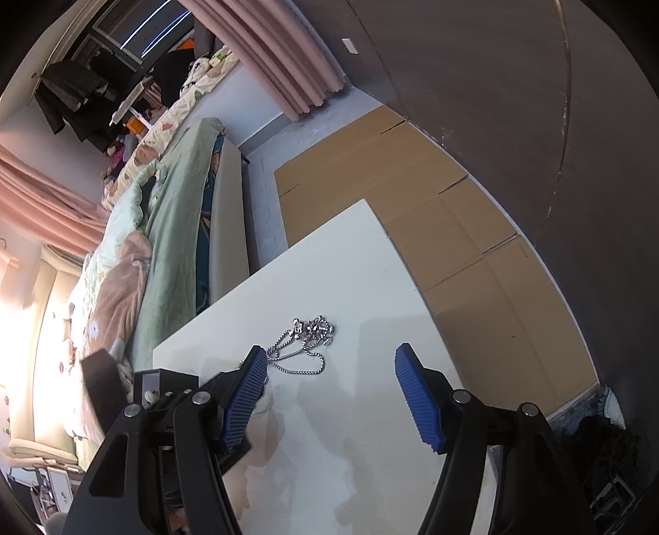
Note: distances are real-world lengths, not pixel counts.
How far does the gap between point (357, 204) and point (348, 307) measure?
0.110 metres

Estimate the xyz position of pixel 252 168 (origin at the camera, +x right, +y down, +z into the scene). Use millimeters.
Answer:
(-478, -708, 1410)

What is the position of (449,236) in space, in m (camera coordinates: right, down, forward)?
(0.337, -0.128, 0.648)

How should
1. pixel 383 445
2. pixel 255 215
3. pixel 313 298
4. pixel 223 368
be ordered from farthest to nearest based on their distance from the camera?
1. pixel 255 215
2. pixel 223 368
3. pixel 313 298
4. pixel 383 445

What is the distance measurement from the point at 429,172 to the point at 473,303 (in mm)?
477

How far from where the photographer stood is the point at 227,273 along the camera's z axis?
0.739 meters

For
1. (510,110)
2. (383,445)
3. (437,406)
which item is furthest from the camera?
(510,110)

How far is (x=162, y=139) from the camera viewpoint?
1.197m

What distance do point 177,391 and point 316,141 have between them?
1.278m

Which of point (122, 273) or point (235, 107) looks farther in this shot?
point (235, 107)

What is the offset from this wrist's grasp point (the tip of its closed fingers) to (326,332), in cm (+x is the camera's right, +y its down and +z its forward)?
(-0.3, 0.7, 8.7)

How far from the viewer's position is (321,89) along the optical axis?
1206 mm

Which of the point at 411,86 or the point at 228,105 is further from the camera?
the point at 228,105

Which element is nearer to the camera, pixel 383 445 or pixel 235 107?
pixel 383 445

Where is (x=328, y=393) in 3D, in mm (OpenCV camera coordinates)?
(-1, 93, 197)

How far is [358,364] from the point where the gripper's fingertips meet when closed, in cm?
7.4

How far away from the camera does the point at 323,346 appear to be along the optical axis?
0.709 feet

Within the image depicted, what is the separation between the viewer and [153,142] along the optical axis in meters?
1.184

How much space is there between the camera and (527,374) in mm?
419

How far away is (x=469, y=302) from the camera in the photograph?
558 millimetres

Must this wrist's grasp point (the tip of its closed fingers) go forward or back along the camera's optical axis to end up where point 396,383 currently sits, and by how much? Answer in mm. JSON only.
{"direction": "forward", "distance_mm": 42}

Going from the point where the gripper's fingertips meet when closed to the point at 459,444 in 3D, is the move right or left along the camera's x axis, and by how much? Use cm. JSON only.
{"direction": "right", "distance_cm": 3.4}

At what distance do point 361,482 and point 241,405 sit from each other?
146 mm

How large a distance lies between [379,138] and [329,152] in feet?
0.824

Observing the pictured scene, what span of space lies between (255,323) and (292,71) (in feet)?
4.671

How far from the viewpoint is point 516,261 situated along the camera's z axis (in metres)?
0.523

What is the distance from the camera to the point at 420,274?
654 mm
